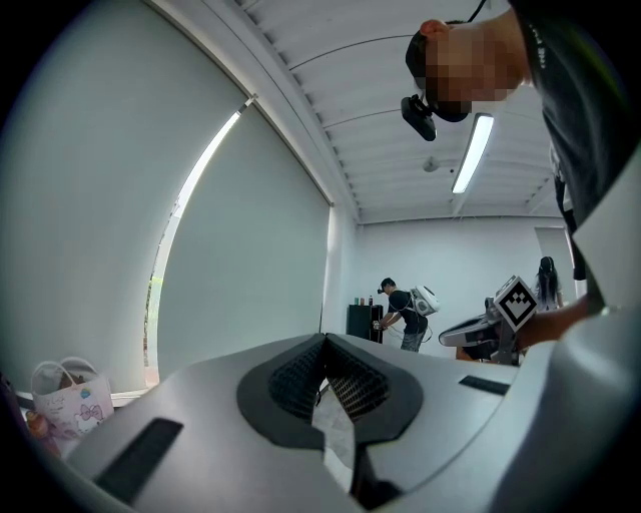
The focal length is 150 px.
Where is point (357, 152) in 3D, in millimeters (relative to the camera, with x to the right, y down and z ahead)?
(435, -1329, 1683)

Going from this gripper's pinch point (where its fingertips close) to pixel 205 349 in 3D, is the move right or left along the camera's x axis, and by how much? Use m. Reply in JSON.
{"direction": "left", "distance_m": 0.604}

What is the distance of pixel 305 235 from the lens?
62.46 inches

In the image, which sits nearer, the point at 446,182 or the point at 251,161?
the point at 251,161

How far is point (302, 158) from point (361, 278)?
216.5 centimetres

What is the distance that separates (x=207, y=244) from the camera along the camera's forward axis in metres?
0.665

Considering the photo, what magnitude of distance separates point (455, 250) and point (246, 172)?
3295mm

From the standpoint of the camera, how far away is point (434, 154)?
144.4 cm

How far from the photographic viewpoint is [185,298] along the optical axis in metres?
0.542

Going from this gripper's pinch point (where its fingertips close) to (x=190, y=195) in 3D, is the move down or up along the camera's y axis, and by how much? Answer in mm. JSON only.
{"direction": "up", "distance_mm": 352}

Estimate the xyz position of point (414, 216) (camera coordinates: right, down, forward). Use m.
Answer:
(1.722, -0.757, 2.559)

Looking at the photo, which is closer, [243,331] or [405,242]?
[243,331]

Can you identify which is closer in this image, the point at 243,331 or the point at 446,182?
the point at 243,331

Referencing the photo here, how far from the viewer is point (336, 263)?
2009mm

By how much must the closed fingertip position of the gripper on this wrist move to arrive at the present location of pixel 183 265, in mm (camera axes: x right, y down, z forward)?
(-642, -16, 437)

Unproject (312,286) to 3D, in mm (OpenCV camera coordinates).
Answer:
(-110, 328, 1676)

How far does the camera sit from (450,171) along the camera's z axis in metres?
1.608

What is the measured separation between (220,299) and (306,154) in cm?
158.0

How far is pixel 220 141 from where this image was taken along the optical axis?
685 millimetres

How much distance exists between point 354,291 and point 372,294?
37.2 centimetres

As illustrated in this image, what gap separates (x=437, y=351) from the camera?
195.0 centimetres

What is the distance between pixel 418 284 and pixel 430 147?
2.114m

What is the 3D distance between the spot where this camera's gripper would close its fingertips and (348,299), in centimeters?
221.7

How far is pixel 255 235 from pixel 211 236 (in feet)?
1.036

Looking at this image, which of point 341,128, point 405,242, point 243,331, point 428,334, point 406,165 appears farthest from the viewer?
point 405,242

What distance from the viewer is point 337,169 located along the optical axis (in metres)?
1.781

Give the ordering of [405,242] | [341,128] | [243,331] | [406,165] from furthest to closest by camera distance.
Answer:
1. [405,242]
2. [406,165]
3. [341,128]
4. [243,331]
